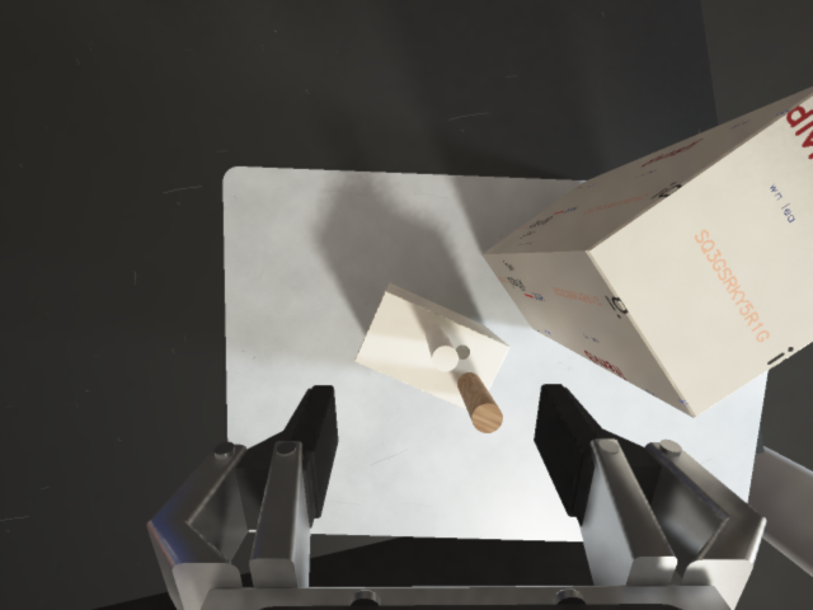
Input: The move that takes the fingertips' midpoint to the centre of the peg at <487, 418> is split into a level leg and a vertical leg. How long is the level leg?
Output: 4.2 cm
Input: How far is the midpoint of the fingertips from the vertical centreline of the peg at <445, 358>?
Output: 1.0 cm
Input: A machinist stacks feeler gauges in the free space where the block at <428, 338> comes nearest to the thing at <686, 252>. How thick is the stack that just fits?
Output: 3.0 cm
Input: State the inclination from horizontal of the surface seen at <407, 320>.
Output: 0 degrees
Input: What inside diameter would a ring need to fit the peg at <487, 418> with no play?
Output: 1.6 cm
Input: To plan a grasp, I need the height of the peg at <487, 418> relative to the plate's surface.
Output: 5.2 cm
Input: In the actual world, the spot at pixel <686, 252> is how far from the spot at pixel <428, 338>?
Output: 12.1 cm
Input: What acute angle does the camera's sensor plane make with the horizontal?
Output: 7 degrees
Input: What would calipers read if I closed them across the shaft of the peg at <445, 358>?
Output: 1.2 cm
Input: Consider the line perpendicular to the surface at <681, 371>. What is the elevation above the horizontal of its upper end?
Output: 90 degrees
